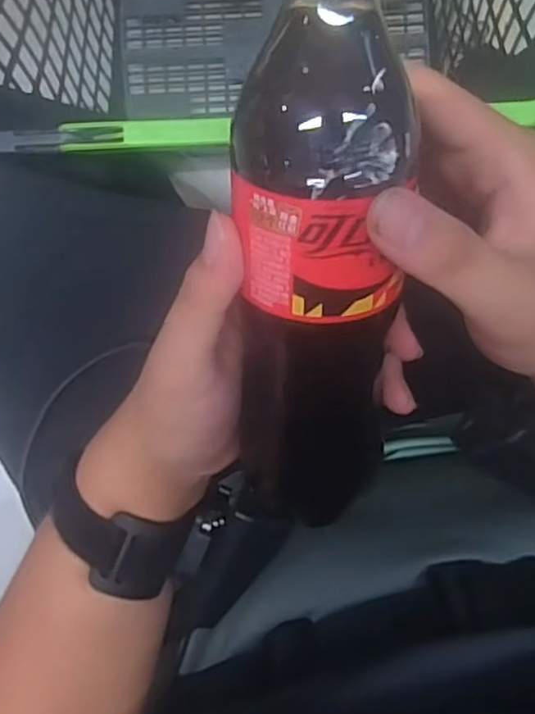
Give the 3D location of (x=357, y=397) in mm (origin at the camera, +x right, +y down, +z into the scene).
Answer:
(36, 14, 262)

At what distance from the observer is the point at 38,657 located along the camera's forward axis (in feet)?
1.004

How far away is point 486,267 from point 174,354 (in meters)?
0.108

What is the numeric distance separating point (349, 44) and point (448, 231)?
6.3 centimetres

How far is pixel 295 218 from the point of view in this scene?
19.1cm

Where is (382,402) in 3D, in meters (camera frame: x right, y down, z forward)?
(0.047, 0.017, 0.272)

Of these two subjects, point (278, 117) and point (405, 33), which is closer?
point (278, 117)

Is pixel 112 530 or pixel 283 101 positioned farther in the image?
pixel 112 530

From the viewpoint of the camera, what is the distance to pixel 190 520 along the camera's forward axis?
0.312m

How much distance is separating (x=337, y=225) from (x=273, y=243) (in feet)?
0.070

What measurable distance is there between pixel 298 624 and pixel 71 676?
10.2 cm

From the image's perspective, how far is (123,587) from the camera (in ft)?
0.986

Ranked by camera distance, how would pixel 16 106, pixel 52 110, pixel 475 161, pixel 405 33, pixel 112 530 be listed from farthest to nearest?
pixel 405 33, pixel 52 110, pixel 16 106, pixel 112 530, pixel 475 161

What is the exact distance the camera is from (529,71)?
59.6cm

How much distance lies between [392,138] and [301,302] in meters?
0.060

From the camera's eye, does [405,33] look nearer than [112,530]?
No

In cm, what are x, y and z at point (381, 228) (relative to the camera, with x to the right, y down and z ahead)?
(3.4, -3.8, 18.5)

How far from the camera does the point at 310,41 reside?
17.6cm

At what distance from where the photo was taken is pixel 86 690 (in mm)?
313

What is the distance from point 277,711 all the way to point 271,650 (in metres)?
0.044

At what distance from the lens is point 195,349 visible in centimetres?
22.7

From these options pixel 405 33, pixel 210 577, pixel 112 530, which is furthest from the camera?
pixel 405 33

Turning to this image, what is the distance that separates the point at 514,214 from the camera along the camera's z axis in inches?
8.47
